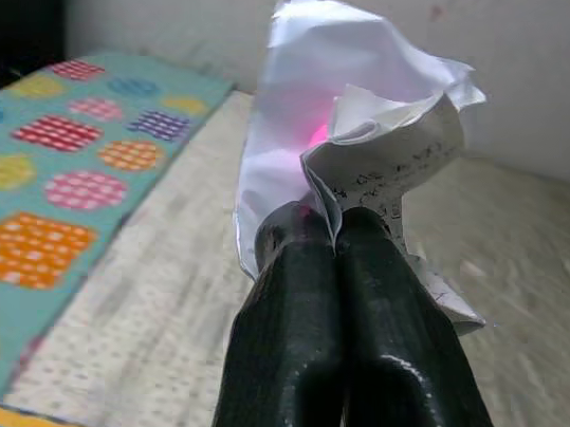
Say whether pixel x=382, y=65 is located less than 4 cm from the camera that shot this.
no

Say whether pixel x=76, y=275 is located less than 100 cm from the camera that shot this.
yes

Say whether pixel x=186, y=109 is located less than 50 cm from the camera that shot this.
no

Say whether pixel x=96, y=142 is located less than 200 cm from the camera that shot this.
yes

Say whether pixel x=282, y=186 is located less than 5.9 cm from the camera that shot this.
no

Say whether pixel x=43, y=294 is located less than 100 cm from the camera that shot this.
yes

